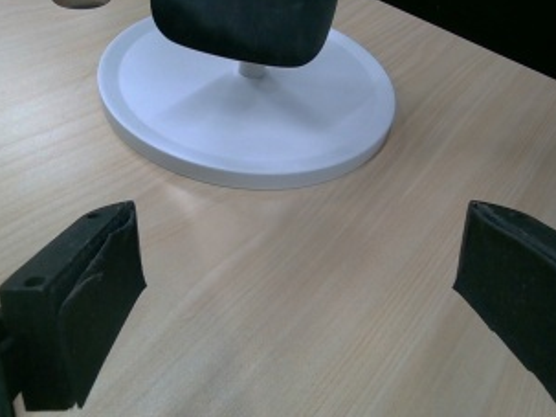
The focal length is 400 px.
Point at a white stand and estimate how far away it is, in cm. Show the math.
Pixel: (250, 127)
Opposite edges: (104, 97), (393, 115)
Size in pixels = sqrt((393 - 104)^2 + (115 - 97)^2) = 290 px
Actual size: about 18.8 cm
Depth = focal length * actual size / size in pixels = 400 * 18.8 / 290 = 25.9 cm
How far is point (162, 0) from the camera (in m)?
0.197
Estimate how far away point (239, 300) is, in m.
0.180
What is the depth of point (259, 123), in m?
0.248
